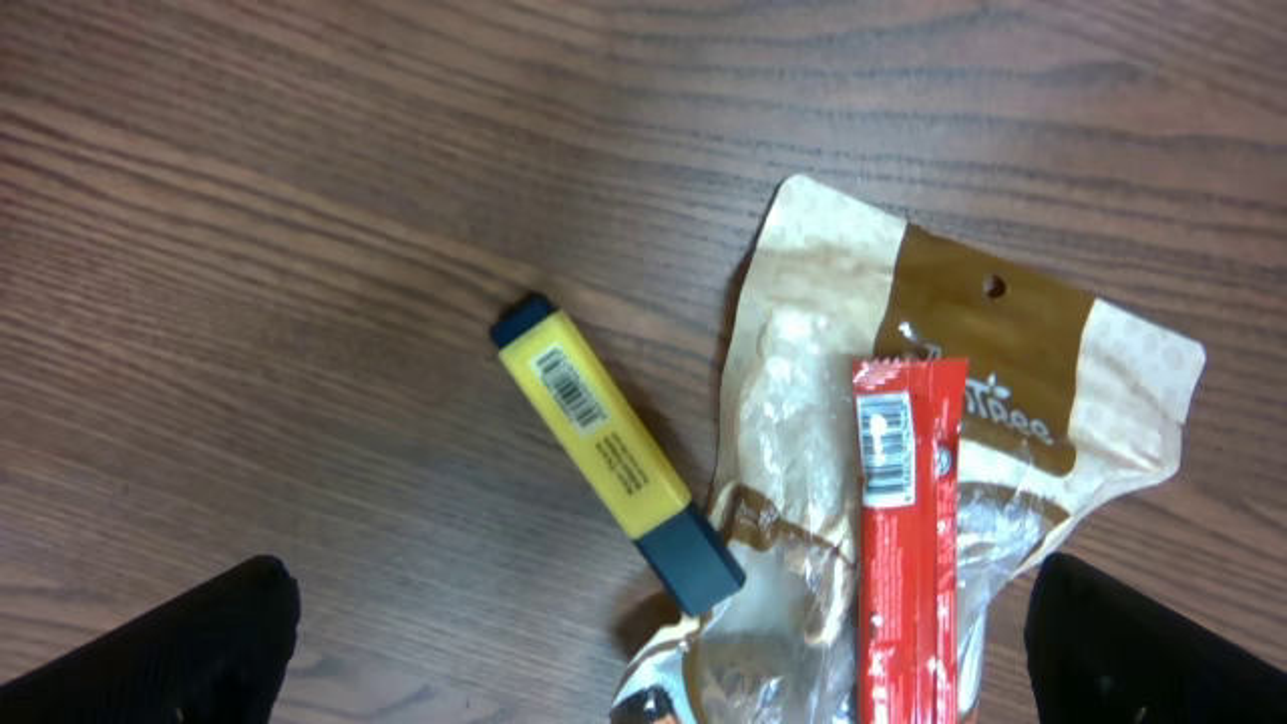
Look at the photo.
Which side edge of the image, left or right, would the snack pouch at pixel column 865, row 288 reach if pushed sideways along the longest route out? left
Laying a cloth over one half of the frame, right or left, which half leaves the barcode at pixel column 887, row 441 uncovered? left
